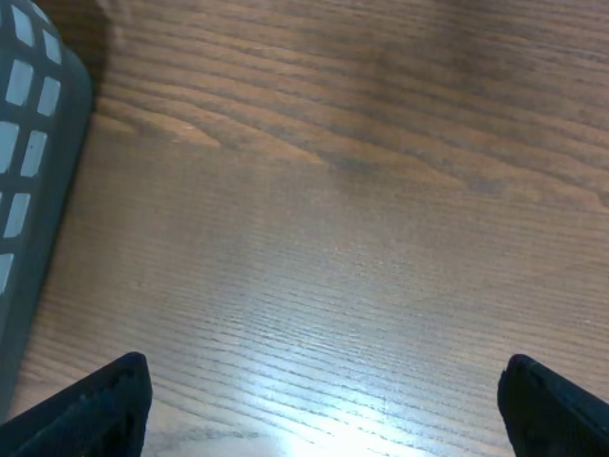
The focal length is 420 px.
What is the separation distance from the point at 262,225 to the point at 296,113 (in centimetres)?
7.8

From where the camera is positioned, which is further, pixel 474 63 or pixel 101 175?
pixel 101 175

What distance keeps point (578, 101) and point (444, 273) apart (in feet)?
0.44

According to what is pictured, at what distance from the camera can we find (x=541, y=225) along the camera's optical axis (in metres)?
0.25

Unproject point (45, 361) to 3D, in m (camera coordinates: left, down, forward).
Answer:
(0.185, 0.095, 0.305)

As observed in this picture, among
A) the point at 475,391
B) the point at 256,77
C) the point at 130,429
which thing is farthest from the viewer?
the point at 256,77

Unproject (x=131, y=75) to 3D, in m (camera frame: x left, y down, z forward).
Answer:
(0.119, -0.106, 0.295)

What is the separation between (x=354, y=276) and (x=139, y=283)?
14.9cm

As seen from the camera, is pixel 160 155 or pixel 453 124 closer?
pixel 453 124

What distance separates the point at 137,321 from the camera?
29.4cm

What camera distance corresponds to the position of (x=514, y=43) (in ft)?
0.84

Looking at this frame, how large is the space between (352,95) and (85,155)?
190 mm

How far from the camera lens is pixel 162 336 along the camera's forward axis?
11.47 inches

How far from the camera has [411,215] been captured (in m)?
0.27

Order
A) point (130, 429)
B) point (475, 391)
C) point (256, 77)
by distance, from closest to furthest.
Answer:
1. point (130, 429)
2. point (475, 391)
3. point (256, 77)

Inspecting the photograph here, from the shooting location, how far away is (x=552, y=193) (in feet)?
0.83

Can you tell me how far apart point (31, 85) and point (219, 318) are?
6.81 inches

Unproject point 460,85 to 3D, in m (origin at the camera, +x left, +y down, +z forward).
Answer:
(-0.099, -0.091, 0.261)

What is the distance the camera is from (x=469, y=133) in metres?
0.26

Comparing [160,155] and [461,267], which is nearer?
[461,267]

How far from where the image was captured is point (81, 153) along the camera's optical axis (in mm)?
301

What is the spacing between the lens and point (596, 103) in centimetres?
24.8
